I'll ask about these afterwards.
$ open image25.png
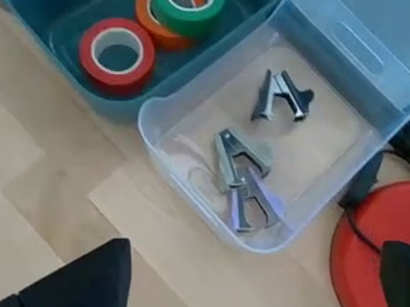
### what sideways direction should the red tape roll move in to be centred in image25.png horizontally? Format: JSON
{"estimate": "right"}

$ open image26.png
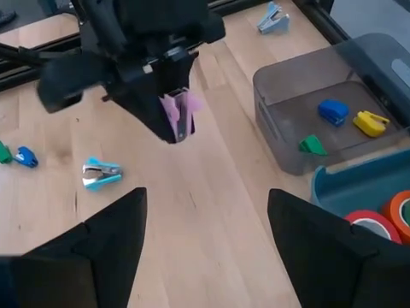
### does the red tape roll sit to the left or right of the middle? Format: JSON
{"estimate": "right"}

